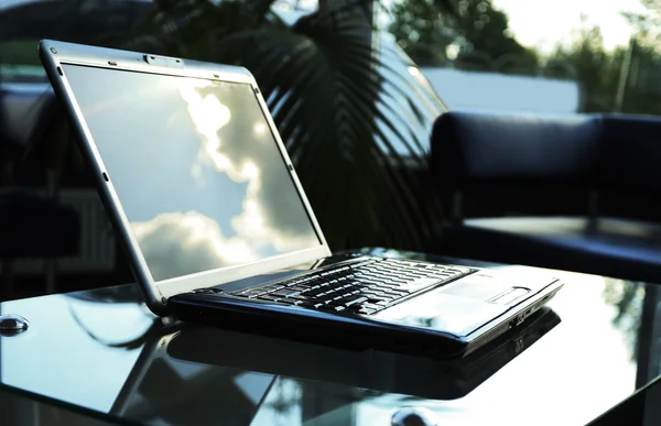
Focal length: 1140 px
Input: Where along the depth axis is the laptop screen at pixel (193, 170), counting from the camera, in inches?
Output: 39.9 inches
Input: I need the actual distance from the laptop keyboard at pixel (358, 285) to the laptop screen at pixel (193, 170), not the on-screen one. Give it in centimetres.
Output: 18.8 centimetres
